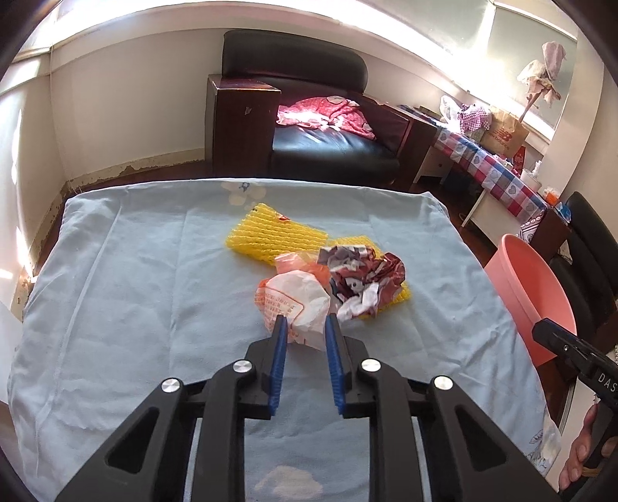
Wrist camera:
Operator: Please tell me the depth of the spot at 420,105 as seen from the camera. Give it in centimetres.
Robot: Around 151.6 centimetres.
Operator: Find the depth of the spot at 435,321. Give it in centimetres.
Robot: Around 20.0 centimetres.
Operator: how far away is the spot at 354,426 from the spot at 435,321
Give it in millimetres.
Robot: Around 127 millimetres.
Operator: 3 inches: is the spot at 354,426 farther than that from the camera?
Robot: Yes.
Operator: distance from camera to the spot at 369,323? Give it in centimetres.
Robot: Around 18.7 centimetres.
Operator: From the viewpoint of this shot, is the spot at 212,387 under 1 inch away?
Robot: No.
